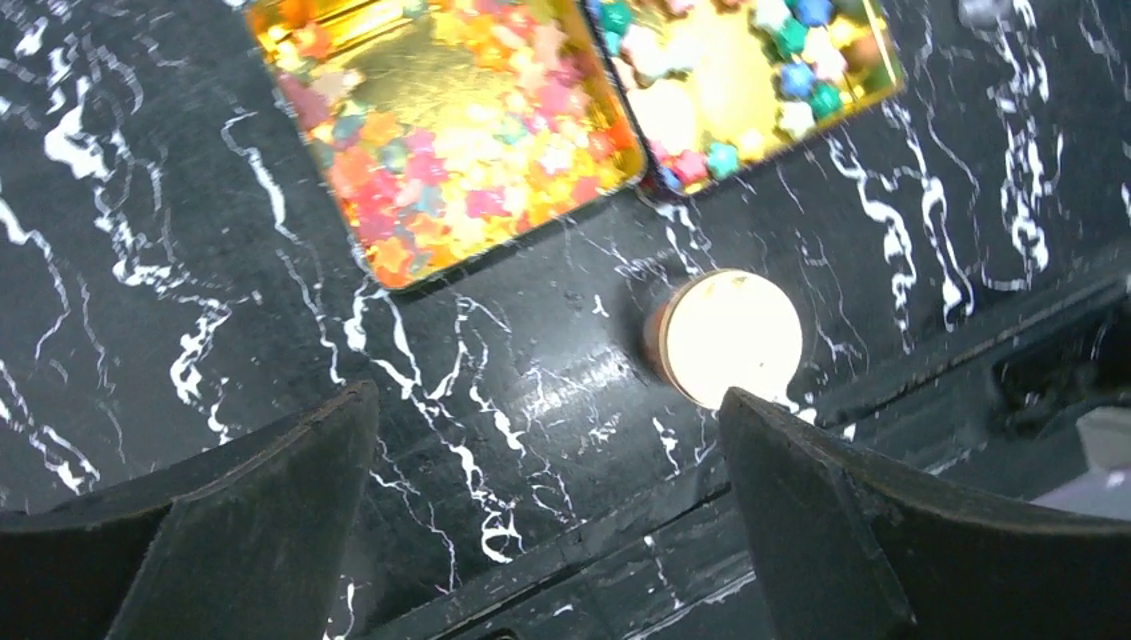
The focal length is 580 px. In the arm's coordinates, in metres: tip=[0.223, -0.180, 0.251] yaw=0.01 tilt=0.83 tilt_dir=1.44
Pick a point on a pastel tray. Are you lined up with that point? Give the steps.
Pastel tray: pixel (458, 100)
Spot straight below the gripper: (496, 332)
Offset right in the image ~ -0.026 m
Offset up in the image ~ 0.145 m
Image right, in the arm's axes = (cos(yaw), sin(yaw)) = (cos(0.01), sin(0.01)) = (1.000, 0.010)
Image up, in the arm's axes = (-sin(yaw), cos(yaw)) = (-0.010, 1.000)
Move = offset right * image right + offset up * image up = -0.026 * (1.000, 0.010) + 0.145 * (-0.010, 1.000) = (-0.027, 0.145) m
New position = tip + move = (0.223, -0.180) + (-0.027, 0.145) = (0.196, -0.035) m
Length of the move = sqrt((-0.027)**2 + 0.145**2) = 0.147 m
Lined up (within 0.02 m)? 0.147 >= 0.02, so no
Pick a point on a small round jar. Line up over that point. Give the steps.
Small round jar: pixel (724, 323)
Spot straight below the gripper: (496, 332)
Offset right in the image ~ 0.127 m
Offset up in the image ~ 0.010 m
Image right, in the arm's axes = (cos(yaw), sin(yaw)) = (cos(0.01), sin(0.01)) = (1.000, 0.010)
Image up, in the arm's axes = (-sin(yaw), cos(yaw)) = (-0.010, 1.000)
Move = offset right * image right + offset up * image up = 0.127 * (1.000, 0.010) + 0.010 * (-0.010, 1.000) = (0.127, 0.011) m
New position = tip + move = (0.223, -0.180) + (0.127, 0.011) = (0.350, -0.169) m
Length of the move = sqrt(0.127**2 + 0.011**2) = 0.127 m
Already lined up (within 0.02 m)? 0.127 >= 0.02, so no
